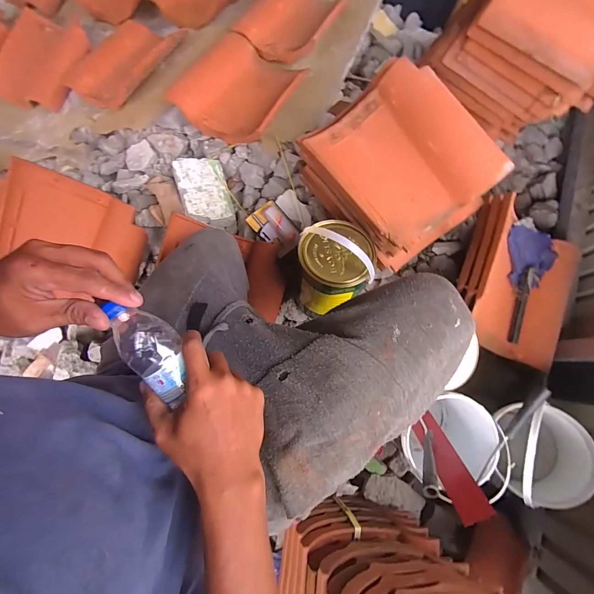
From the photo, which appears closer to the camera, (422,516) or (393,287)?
(393,287)

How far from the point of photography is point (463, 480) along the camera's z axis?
0.573 meters

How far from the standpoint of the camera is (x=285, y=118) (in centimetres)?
83.1

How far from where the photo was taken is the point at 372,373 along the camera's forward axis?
345 mm

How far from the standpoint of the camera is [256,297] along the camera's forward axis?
2.456 ft

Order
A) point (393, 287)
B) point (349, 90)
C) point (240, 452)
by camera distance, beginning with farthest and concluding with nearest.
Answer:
point (349, 90)
point (393, 287)
point (240, 452)

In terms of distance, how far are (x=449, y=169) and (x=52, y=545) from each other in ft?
2.553

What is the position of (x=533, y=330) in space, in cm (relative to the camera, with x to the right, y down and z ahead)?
(55.4, 7.8, 73.3)

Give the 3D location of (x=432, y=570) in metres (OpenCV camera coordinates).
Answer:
(0.211, 0.424, 0.484)

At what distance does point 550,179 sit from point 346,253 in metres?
0.837

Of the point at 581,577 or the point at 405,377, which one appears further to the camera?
the point at 581,577

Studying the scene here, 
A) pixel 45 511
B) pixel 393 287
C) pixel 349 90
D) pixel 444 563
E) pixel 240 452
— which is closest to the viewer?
pixel 45 511

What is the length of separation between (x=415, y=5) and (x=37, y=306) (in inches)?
55.85

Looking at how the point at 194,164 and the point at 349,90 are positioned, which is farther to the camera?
the point at 349,90

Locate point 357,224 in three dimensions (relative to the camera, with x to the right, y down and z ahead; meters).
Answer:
(0.137, -0.164, 0.708)

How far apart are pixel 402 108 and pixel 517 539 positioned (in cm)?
95.5

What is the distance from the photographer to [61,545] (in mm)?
174

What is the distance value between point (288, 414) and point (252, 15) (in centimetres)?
116.9

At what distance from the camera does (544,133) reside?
1.041 metres

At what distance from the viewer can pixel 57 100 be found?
40.40 inches

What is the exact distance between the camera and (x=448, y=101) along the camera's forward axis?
0.623 meters

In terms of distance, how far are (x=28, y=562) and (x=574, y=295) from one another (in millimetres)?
1115

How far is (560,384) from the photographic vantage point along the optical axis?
36.48 inches
